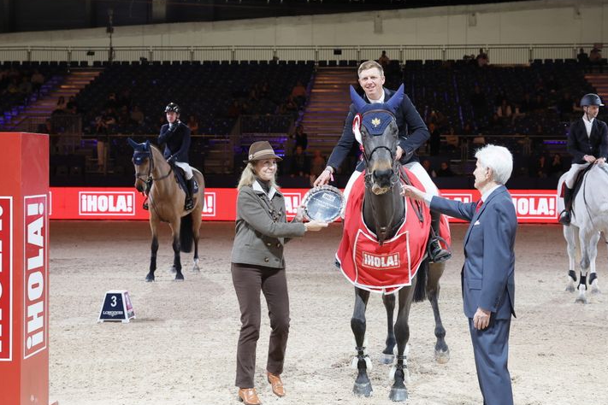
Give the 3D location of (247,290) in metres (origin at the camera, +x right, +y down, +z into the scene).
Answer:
(-0.43, 0.68, 6.53)

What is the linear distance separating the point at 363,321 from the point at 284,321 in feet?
2.12

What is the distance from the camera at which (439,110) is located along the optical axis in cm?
2650

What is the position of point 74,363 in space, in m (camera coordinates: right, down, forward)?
(-2.09, 1.47, 7.79)

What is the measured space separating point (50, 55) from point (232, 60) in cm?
748

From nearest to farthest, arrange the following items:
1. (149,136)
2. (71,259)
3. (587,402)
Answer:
(587,402)
(71,259)
(149,136)

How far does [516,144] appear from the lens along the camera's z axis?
22.8 meters

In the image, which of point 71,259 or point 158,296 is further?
point 71,259

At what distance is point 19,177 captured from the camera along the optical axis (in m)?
5.62

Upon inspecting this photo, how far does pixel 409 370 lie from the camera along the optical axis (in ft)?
25.0

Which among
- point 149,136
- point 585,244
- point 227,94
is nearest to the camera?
point 585,244

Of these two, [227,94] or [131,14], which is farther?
[131,14]

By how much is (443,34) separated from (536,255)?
64.0 ft

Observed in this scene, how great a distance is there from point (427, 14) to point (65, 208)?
17.8 meters

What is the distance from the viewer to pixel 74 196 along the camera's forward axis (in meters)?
22.5

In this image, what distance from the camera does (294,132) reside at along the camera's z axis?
24363mm

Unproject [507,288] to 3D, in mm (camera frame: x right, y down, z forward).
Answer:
(1267, 534, 5323)

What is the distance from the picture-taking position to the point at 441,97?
27.6m

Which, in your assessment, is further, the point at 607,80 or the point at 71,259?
the point at 607,80

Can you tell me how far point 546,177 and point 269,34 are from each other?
15977 mm

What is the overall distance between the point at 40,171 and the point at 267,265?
71.4 inches

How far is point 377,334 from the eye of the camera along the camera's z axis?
359 inches

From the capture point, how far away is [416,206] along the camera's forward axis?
695cm
